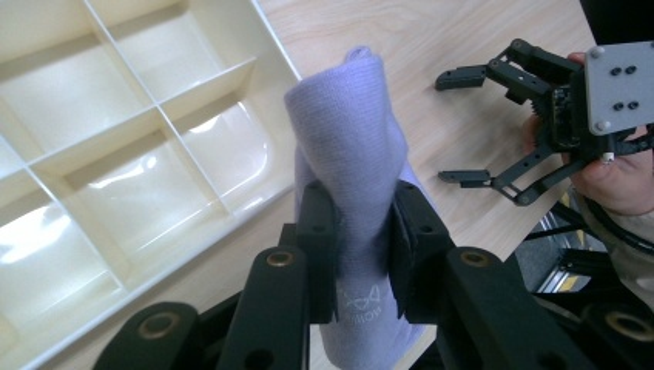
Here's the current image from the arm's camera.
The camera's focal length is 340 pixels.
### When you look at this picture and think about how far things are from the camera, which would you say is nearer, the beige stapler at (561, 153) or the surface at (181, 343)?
not found

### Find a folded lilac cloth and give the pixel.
(350, 165)

